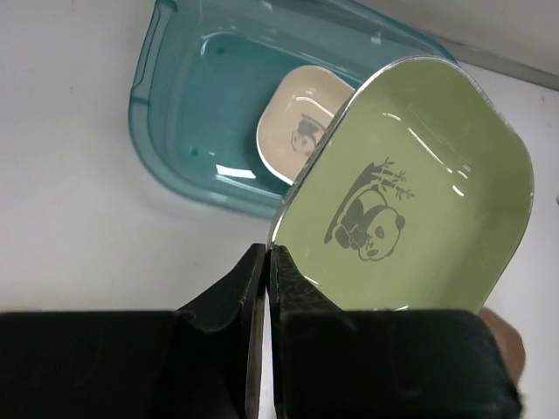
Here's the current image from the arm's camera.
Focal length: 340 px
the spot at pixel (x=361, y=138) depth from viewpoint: 165 mm
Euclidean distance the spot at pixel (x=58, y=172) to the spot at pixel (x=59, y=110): 66 mm
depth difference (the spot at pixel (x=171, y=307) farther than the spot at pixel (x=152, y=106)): 69 mm
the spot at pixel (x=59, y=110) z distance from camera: 355 mm
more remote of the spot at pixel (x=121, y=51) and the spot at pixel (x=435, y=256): the spot at pixel (x=121, y=51)
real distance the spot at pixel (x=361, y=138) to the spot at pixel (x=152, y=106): 223 mm
